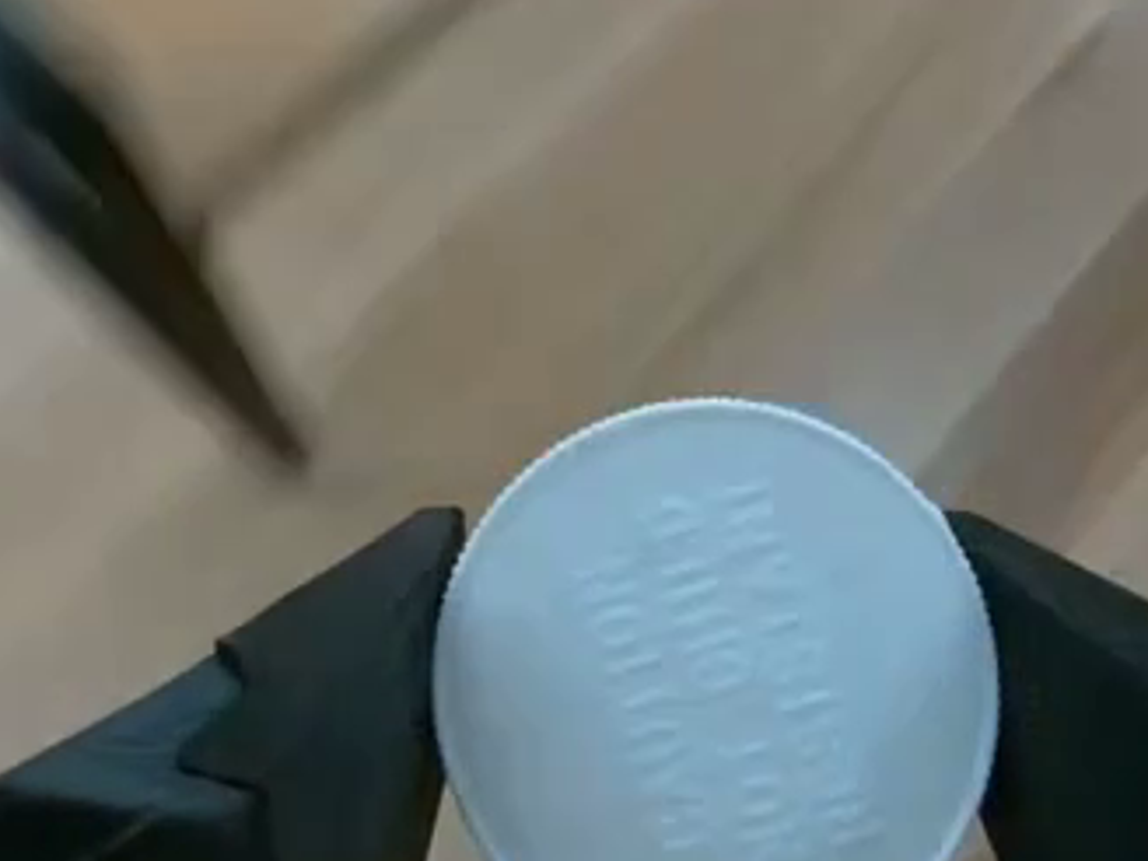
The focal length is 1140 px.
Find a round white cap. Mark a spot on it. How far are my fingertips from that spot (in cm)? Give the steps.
Where the fingertips would meet: pixel (718, 567), depth ≈ 11.0 cm
Round white cap: pixel (715, 684), depth ≈ 9.0 cm
Ahead = object depth - fingertip depth = 9.0 - 11.0 = -2.0 cm
Right of the fingertips ≈ -0.2 cm
Down from the fingertips ≈ 0.6 cm
Total distance = √(ahead² + right² + down²) = √((-2.0)² + (-0.2)² + 0.6²) = 2.1 cm
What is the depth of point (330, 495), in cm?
29.7
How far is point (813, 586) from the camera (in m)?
0.091
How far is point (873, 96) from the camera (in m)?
0.329
